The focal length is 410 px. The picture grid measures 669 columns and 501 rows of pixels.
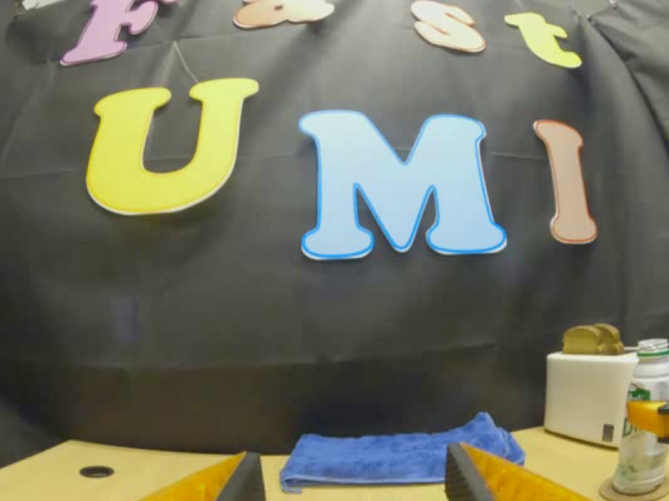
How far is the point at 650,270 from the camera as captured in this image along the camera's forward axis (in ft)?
2.477

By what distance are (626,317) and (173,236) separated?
99.6cm

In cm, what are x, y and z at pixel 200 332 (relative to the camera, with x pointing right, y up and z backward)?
(-23.0, -15.7, -64.9)

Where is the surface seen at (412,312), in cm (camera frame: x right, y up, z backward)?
(13.9, -12.5, -69.6)

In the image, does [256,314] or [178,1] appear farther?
[178,1]

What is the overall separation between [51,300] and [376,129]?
2.466 ft

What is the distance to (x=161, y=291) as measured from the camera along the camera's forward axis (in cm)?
66.0

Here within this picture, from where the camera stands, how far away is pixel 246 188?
0.729 meters

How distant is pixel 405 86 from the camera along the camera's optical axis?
84.3 cm

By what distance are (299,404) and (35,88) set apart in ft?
3.517

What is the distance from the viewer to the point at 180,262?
2.223 ft

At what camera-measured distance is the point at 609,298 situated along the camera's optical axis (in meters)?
0.760

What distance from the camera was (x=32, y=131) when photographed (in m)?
0.713

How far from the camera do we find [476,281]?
2.380 ft

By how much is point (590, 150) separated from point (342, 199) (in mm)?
673

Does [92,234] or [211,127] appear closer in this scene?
[92,234]

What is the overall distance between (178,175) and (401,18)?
763mm

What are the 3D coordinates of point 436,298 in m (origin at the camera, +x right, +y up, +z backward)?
(0.185, -0.098, -0.707)

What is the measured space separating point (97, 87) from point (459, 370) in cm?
105.9

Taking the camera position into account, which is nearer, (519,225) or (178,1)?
(519,225)

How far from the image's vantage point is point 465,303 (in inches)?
28.01
